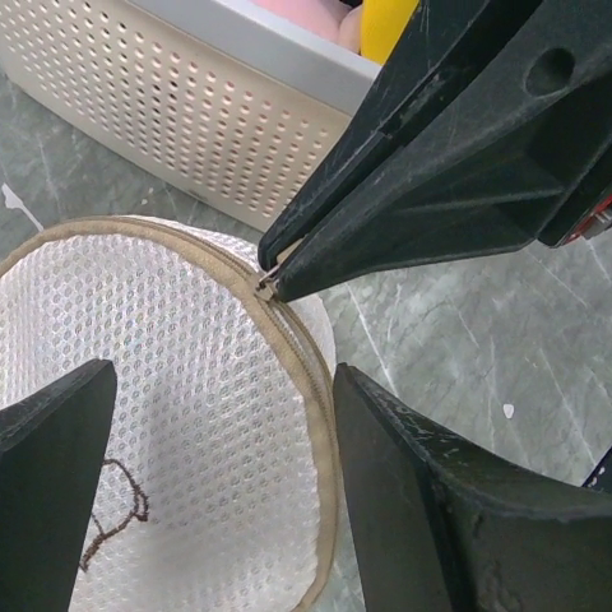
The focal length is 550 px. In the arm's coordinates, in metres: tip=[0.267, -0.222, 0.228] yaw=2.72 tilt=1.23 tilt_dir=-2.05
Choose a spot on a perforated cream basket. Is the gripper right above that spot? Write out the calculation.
Perforated cream basket: at (217, 115)
Spot straight below the gripper: (218, 383)
Gap right in the image ~ 0.004 m
Gap up in the image ~ 0.165 m
Image right, in the arm's axes = (cos(yaw), sin(yaw)) = (cos(2.72), sin(2.72)) = (-0.912, 0.409)
Image up, in the arm's axes = (-sin(yaw), cos(yaw)) = (-0.409, -0.912)
Move = gap right * image right + gap up * image up = 0.004 * (-0.912, 0.409) + 0.165 * (-0.409, -0.912) = (-0.071, -0.149) m
Target = tip + move = (0.267, -0.222) + (-0.071, -0.149) = (0.196, -0.371) m
Distance to move = sqrt((-0.071)**2 + (-0.149)**2) = 0.165 m
Lined up (within 0.02 m)? 0.165 >= 0.02, so no
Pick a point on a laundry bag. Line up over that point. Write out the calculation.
Laundry bag: at (154, 332)
Spot straight below the gripper: (218, 383)
Gap right in the image ~ -0.019 m
Gap up in the image ~ 0.016 m
Image right, in the arm's axes = (cos(yaw), sin(yaw)) = (cos(2.72), sin(2.72)) = (-0.912, 0.409)
Image up, in the arm's axes = (-sin(yaw), cos(yaw)) = (-0.409, -0.912)
Move = gap right * image right + gap up * image up = -0.019 * (-0.912, 0.409) + 0.016 * (-0.409, -0.912) = (0.011, -0.022) m
Target = tip + move = (0.267, -0.222) + (0.011, -0.022) = (0.278, -0.244) m
Distance to move = sqrt(0.011**2 + (-0.022)**2) = 0.025 m
Already lined up (within 0.02 m)? 0.025 >= 0.02, so no
